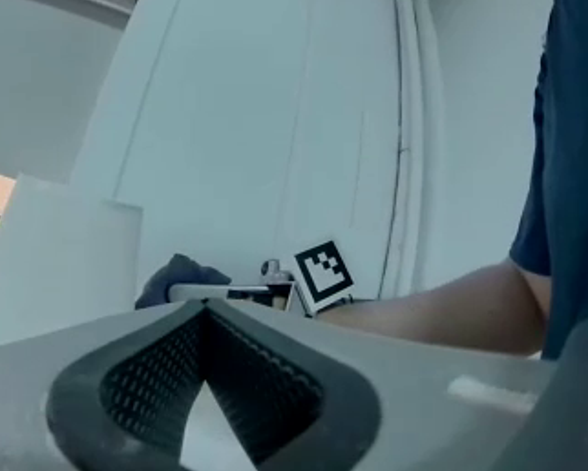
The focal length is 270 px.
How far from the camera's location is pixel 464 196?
1150mm

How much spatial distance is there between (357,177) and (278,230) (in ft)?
1.19

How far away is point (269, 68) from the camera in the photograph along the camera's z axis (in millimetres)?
707

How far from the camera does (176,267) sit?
283 mm

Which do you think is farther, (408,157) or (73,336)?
(408,157)

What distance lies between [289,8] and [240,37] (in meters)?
0.26

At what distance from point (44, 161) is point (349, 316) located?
2.479ft

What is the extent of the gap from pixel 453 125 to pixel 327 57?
71.6 centimetres

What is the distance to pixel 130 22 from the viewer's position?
43.8 cm

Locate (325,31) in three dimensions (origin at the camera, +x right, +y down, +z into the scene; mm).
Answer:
(157, -709, 838)

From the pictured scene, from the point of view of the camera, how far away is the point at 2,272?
13.6cm

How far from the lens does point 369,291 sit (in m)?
1.06

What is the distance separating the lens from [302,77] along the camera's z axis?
0.78m

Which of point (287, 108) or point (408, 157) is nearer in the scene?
point (287, 108)

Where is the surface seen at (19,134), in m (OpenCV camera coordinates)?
(-0.691, -0.227, 0.442)

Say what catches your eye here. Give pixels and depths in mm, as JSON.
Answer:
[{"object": "lamp shade", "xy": [55, 260], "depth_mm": 154}]

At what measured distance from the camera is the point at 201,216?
63.6 cm

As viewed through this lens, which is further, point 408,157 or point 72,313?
point 408,157
